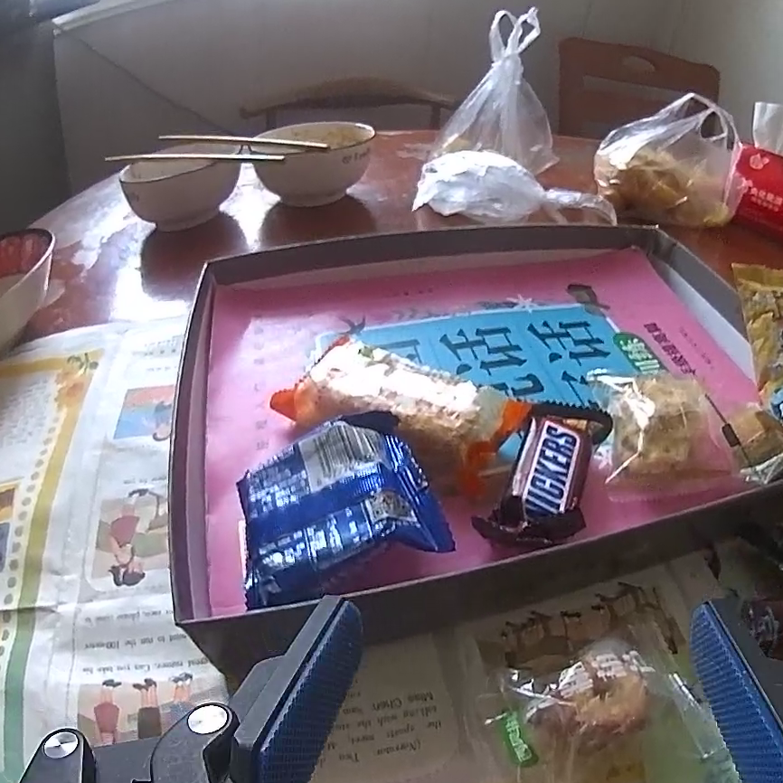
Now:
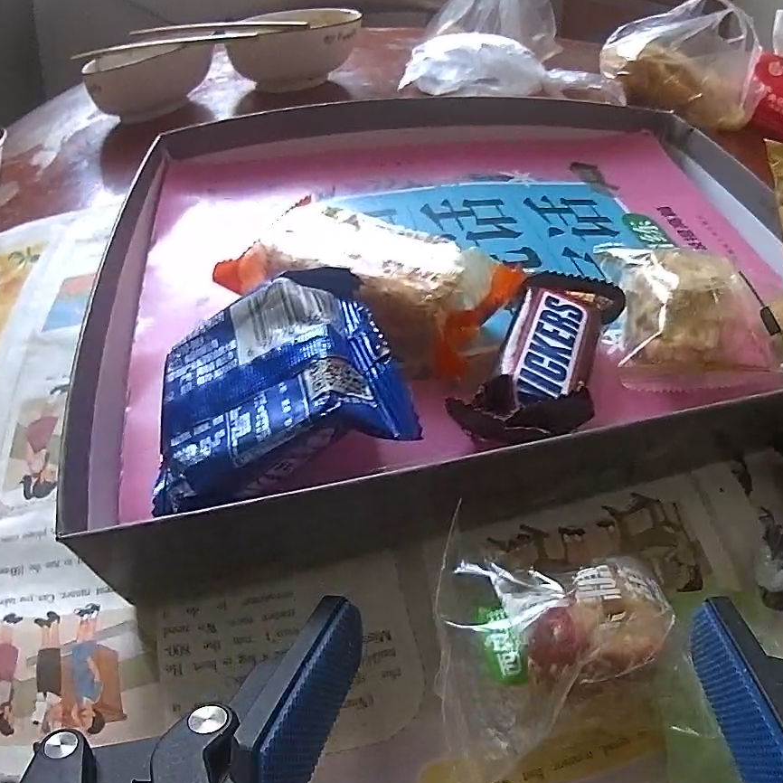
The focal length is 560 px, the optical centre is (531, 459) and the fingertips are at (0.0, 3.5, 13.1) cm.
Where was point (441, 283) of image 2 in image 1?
[463, 420]
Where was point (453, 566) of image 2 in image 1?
[480, 644]
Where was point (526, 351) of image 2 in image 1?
[532, 474]
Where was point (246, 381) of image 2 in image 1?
[318, 505]
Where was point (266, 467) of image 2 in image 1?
[337, 572]
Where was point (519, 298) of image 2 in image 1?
[526, 426]
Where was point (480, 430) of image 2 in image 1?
[498, 540]
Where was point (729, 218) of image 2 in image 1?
[707, 328]
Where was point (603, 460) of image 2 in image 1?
[594, 559]
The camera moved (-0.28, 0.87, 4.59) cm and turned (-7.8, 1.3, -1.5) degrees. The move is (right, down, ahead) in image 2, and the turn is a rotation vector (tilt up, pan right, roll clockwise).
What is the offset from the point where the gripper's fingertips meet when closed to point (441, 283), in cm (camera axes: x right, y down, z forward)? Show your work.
Match in image 1: (463, 420)
Lens distortion: too large to triangulate
Depth by eye ≈ 16.1 cm
Right of the camera ≈ -2.7 cm
Down from the camera ≈ -5.3 cm
Offset = (right, down, depth) − fingertips = (-2.7, -5.3, 16.1) − (0.0, 3.5, 13.1) = (-2.7, -8.8, 3.0) cm
If I closed now, would that point be between the fingertips? no
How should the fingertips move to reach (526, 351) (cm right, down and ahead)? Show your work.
Match in image 1: (532, 474)
Lens distortion: small
Without the rotation = (532, 474) rotated by (7.8, -1.3, 1.5) degrees = (520, 397)
Parallax in y = 397 − 351 = 46 px
Pixels from centre = 397 − 459 = -62 px
Depth = (focal length × move down − pixels from centre × move ahead) / parallax = (560 × 0.87 − (-62) × 4.59) / 46 = (487.2 − (-284.58)) / 46 = 771.78 / 46 = 16.8 cm
Right of the camera = (x − centre x) × depth / focal length = (526 − 531) × 16.8 / 560 = -0.1 cm
Down from the camera = (y − centre y) × depth / focal length = (351 − 459) × 16.8 / 560 = -3.2 cm
Offset = (right, down, depth) − fingertips = (-0.1, -3.2, 16.8) − (0.0, 3.5, 13.1) = (-0.1, -6.7, 3.7) cm
If I closed now, would that point be between the fingertips? no
